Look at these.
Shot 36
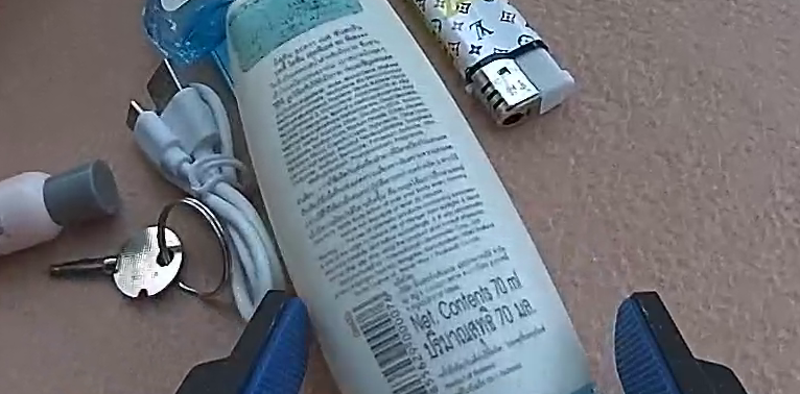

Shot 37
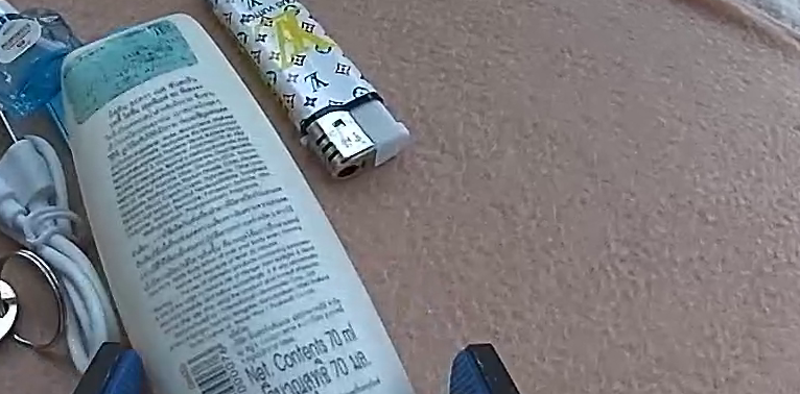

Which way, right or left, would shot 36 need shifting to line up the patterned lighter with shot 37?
left

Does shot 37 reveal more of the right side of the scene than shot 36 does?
yes

